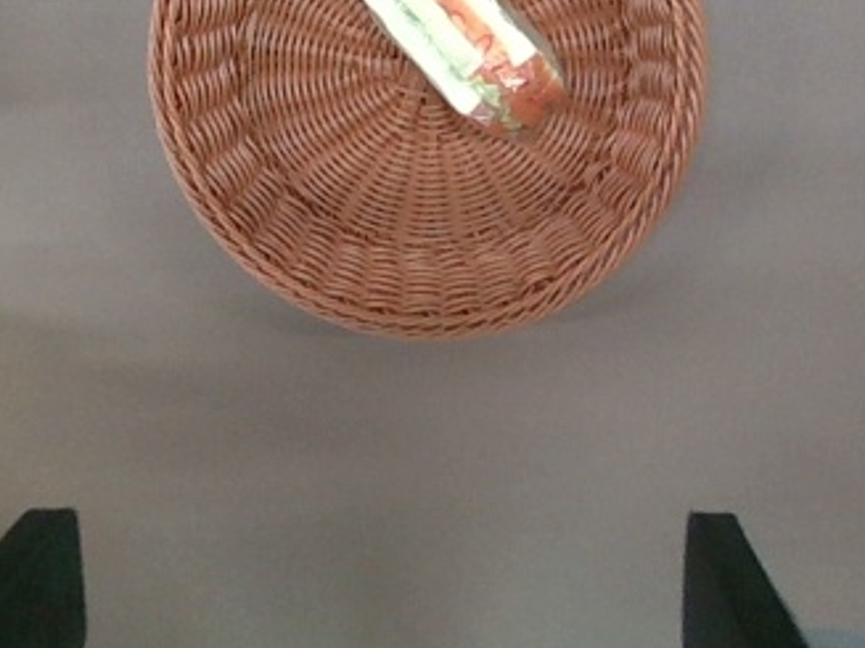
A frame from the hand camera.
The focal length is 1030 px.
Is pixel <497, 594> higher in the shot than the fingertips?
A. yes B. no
B. no

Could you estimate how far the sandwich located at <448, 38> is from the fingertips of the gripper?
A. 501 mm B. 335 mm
B. 335 mm

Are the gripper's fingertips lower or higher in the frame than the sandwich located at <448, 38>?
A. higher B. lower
B. lower

